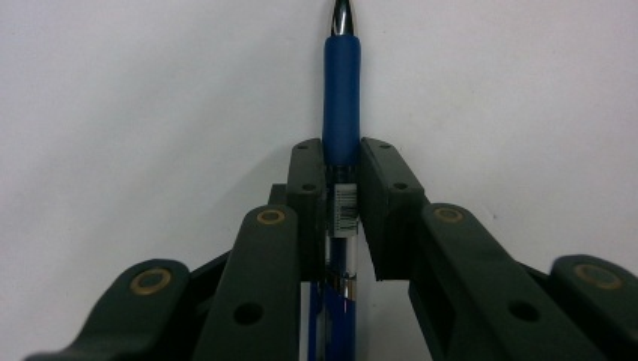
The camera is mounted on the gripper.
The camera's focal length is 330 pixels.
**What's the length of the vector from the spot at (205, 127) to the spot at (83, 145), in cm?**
4.4 centimeters

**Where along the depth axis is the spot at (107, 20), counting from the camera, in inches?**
4.3 inches

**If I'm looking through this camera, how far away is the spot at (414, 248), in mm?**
78 millimeters

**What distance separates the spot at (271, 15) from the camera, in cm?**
10.8 centimeters

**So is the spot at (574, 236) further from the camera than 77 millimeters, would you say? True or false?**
True

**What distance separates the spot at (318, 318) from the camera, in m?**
0.099 meters

